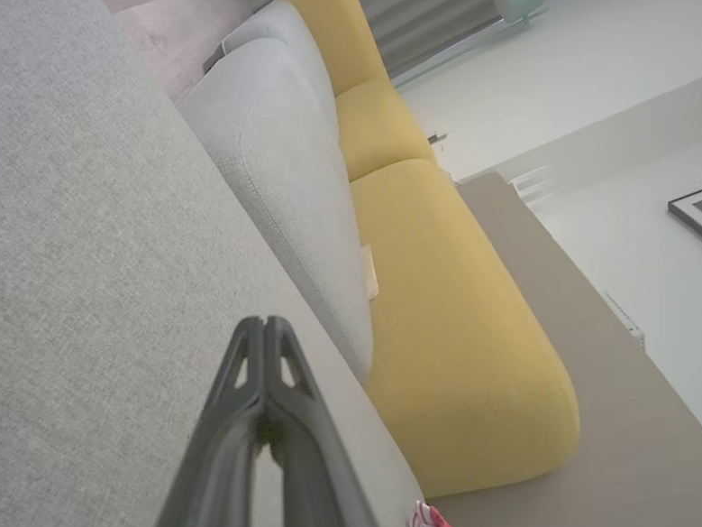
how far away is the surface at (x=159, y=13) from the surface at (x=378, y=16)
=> 2.4m
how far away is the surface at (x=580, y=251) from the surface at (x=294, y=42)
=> 1.4m
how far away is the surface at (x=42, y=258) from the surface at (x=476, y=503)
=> 1.1m
